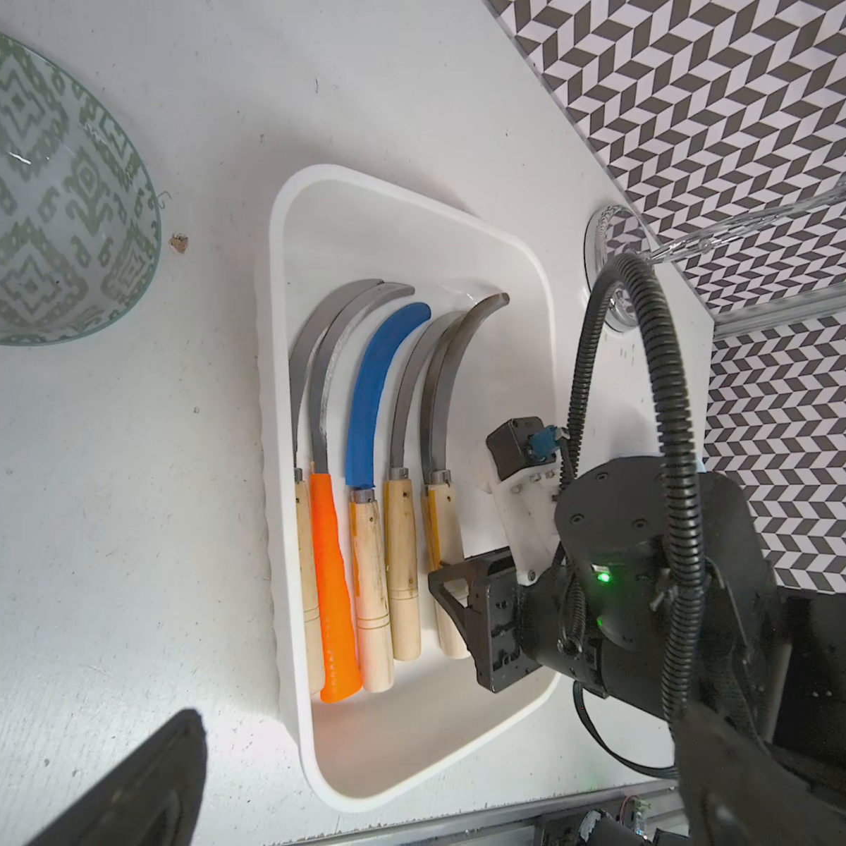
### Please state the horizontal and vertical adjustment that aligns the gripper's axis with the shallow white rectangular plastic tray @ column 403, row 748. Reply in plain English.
Aiming the tool tip at the shallow white rectangular plastic tray @ column 403, row 748 without moving forward requires 5 mm to the left and 224 mm down.

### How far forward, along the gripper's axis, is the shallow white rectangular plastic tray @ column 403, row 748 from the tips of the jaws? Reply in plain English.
The shallow white rectangular plastic tray @ column 403, row 748 lies ahead of the gripper tips, along the gripper axis, by 136 mm.

